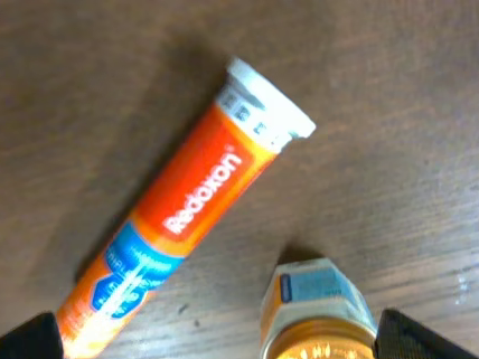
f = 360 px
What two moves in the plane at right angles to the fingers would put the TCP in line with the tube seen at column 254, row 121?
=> Right: 1.1 cm and up: 4.5 cm
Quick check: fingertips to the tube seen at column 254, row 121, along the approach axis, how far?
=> 4.1 cm
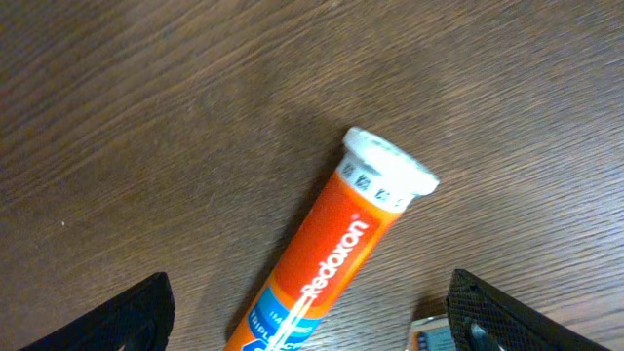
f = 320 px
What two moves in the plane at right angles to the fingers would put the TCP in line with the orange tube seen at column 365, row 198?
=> Right: 1.7 cm and up: 2.2 cm
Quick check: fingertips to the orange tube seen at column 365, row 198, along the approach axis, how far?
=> 1.6 cm
